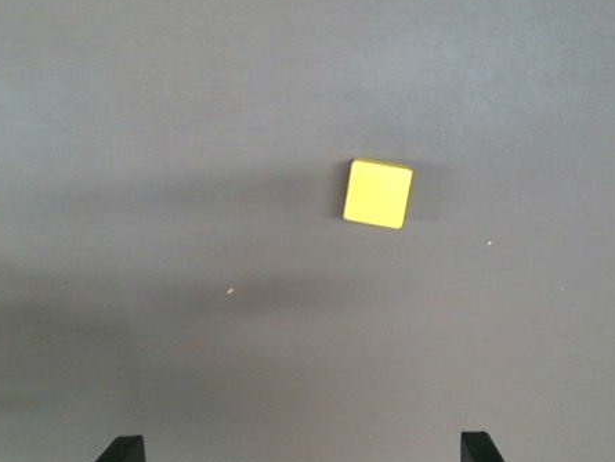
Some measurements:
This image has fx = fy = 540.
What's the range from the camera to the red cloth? No red cloth visible
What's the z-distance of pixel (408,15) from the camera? 45.0cm
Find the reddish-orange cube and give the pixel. No reddish-orange cube in this image
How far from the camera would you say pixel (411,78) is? 46.0cm
